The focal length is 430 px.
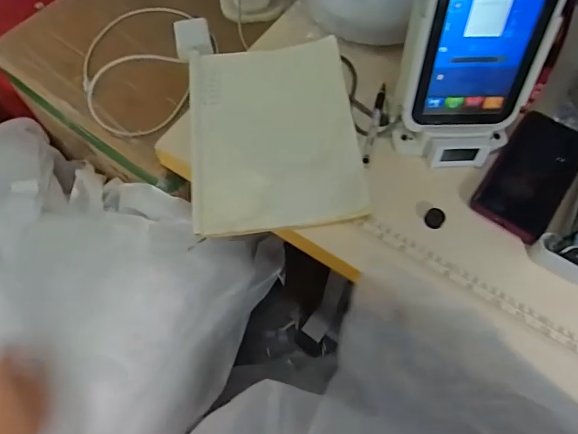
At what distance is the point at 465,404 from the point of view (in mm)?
347

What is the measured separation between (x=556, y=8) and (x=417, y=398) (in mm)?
379

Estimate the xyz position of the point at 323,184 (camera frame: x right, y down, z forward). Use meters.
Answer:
(0.038, -0.036, 0.482)

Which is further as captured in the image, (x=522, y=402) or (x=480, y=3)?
(x=480, y=3)

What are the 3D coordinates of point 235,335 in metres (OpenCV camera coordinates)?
(-0.089, 0.197, 0.720)

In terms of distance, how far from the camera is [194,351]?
649 mm

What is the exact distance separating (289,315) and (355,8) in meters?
0.81

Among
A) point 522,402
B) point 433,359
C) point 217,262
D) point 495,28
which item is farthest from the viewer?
point 217,262

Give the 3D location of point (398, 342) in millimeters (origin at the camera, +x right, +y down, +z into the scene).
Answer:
(103, 118, 409)

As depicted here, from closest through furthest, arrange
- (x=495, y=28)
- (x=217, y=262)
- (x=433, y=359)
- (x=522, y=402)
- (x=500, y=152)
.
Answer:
(x=522, y=402) < (x=433, y=359) < (x=495, y=28) < (x=500, y=152) < (x=217, y=262)

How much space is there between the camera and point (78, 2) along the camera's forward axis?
0.74m

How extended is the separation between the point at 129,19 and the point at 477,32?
0.55m

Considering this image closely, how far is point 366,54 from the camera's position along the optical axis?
590mm

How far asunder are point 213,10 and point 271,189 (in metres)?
0.43

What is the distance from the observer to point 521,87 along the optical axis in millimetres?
459

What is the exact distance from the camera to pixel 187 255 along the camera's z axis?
63.1cm

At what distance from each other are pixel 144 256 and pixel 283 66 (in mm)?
324

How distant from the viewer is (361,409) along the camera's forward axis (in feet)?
1.41

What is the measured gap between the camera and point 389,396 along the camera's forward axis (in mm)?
410

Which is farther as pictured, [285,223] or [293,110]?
[293,110]

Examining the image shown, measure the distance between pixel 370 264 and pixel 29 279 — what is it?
18.38 inches

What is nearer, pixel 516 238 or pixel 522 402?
pixel 522 402

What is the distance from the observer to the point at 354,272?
1.466ft
